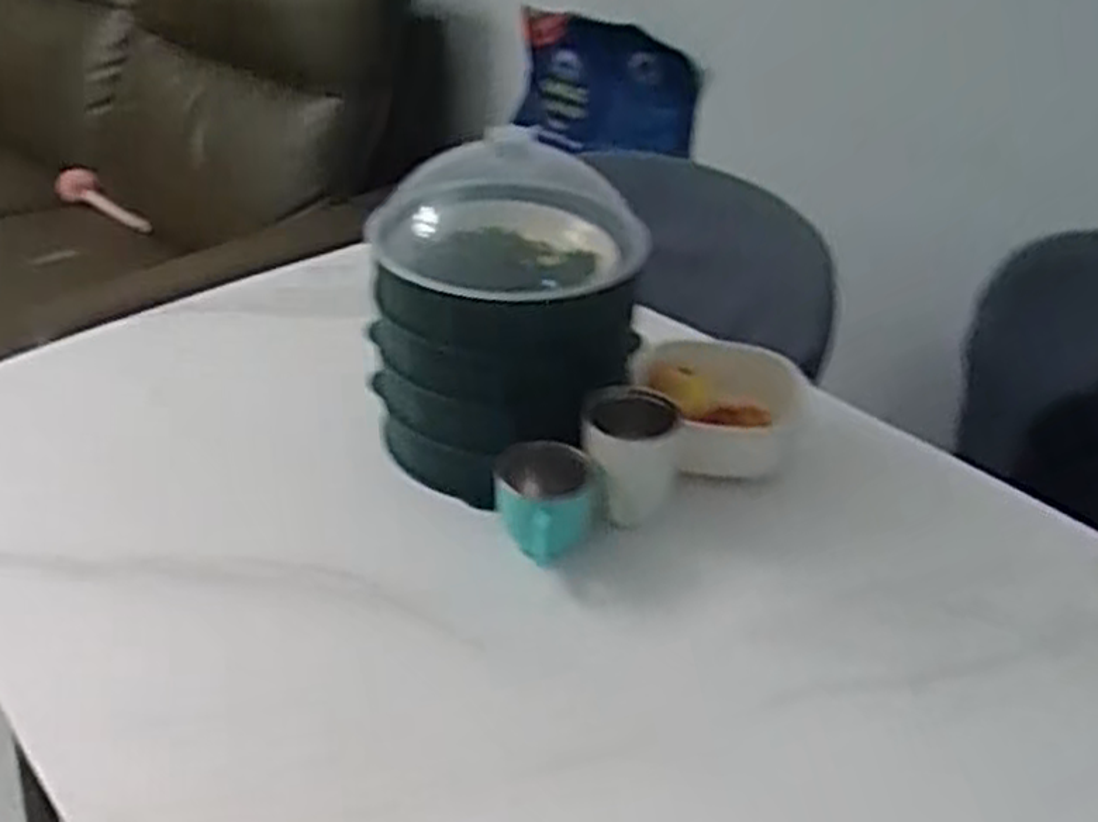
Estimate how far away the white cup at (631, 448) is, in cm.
85.4
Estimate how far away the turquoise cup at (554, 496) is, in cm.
81.5
